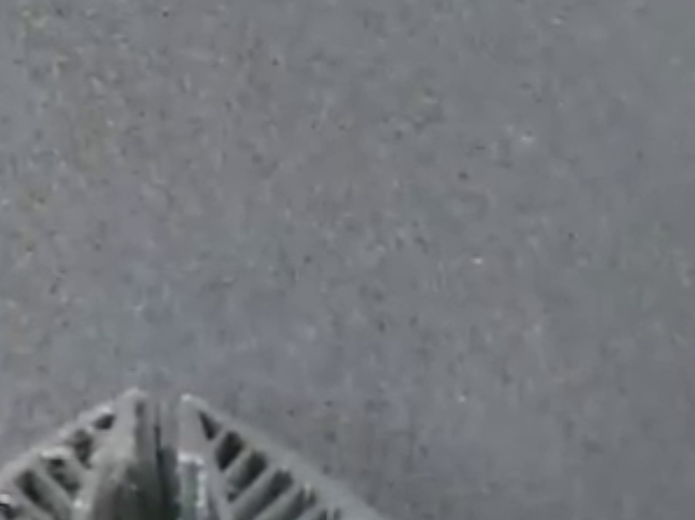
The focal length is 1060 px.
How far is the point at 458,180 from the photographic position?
5.92 inches

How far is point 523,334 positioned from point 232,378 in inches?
1.52

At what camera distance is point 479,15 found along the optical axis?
163 millimetres

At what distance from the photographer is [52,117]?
5.78 inches

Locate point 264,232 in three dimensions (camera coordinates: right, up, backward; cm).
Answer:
(-1.1, 0.4, -14.3)

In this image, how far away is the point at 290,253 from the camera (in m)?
0.143

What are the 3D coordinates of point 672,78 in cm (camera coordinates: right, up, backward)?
(4.7, 2.7, -16.3)

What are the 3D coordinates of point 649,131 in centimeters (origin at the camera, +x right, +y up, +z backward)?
(4.3, 1.8, -15.8)

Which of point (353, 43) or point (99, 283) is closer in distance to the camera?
point (99, 283)

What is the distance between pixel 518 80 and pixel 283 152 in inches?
1.45

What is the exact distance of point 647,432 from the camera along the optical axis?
138mm

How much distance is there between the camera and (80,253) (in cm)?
13.9

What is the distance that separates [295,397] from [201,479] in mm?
23

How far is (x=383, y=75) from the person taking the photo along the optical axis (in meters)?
0.156

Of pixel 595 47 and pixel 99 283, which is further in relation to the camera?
pixel 595 47

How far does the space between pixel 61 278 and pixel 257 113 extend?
3.7 centimetres

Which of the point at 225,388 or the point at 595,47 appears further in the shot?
the point at 595,47

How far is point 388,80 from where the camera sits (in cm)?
15.6

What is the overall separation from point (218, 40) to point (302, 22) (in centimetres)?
1.3

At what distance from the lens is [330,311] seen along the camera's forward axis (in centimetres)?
14.0

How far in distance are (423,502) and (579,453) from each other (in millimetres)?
21
